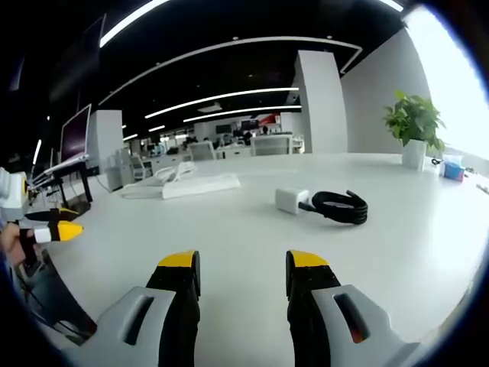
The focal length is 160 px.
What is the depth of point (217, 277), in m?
0.137
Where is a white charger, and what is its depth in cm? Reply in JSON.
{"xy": [287, 198], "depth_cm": 25.7}
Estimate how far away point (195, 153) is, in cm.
254.1
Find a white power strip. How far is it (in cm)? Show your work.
Location: (201, 185)
Edge pixels: (162, 191), (238, 179)
Span in pixels = sqrt((238 - 162)^2 + (191 - 179)^2) = 77 px
Actual span: about 20.6 cm
Depth = focal length * actual span / span in pixels = 160 * 20.6 / 77 = 42.8 cm
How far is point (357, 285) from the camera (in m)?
0.093
